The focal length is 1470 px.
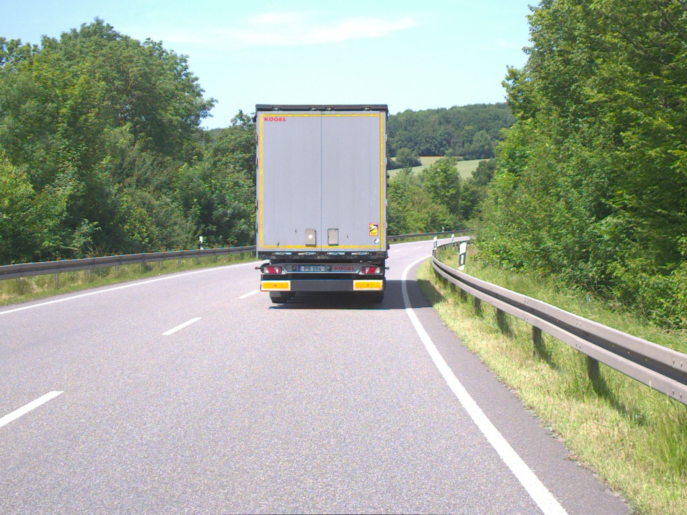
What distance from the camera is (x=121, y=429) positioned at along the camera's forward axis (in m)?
11.3

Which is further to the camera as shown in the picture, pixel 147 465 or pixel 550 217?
pixel 550 217

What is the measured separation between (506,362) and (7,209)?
99.3ft

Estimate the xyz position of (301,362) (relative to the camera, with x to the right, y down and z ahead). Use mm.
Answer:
(-483, 1209, 17015)

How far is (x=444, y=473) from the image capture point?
30.6 feet

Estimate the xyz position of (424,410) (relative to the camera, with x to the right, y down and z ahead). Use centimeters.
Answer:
(69, 130, 1259)

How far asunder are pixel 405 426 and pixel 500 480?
2.55 meters

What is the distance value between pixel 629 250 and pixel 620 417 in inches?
745

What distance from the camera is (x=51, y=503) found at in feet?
27.0

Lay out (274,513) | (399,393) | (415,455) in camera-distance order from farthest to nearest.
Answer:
(399,393), (415,455), (274,513)

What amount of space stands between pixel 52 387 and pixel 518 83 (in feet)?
173

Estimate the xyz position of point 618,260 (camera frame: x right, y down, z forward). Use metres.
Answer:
(5.77, 0.06, 31.00)

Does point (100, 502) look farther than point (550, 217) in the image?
No

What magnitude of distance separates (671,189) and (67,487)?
61.2ft

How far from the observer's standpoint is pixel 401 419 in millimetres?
11899

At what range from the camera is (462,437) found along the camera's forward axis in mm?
10945

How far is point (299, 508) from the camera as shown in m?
8.16

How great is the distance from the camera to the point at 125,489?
8.72m

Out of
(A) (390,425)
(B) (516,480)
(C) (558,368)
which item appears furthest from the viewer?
(C) (558,368)

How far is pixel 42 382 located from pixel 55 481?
5858mm

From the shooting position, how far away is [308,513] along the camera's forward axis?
7992 mm

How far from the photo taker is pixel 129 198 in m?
59.5

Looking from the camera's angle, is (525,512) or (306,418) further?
(306,418)
